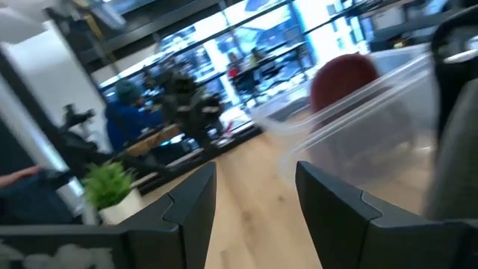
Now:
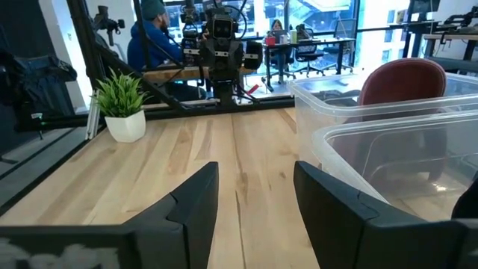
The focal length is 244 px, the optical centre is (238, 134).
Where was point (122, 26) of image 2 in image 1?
[93, 114]
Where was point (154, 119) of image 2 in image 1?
[149, 192]
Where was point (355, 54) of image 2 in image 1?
[313, 53]
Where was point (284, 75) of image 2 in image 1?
[258, 96]
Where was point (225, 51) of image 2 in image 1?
[188, 106]
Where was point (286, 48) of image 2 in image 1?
[249, 73]
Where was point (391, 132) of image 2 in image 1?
[346, 128]
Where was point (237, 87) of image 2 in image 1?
[215, 130]
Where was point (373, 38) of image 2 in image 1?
[321, 34]
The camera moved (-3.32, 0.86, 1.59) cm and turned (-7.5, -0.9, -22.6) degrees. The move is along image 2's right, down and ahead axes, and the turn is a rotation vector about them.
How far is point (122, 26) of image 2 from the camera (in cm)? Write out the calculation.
Match in image 1: (93, 114)
Lens distortion: small
Without the rotation = (93, 114) rotated by (7.5, 0.9, 22.6) degrees = (119, 27)
Disparity in x = 119 - 122 = -3 px, too small to triangulate
Estimated depth ≈ 181.5 cm
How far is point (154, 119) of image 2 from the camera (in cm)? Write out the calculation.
Match in image 1: (149, 192)
Lens distortion: small
Without the rotation = (149, 192) rotated by (7.5, 0.9, 22.6) degrees = (145, 123)
Disparity in x = 145 - 154 = -9 px, too small to triangulate
Estimated depth ≈ 73.6 cm
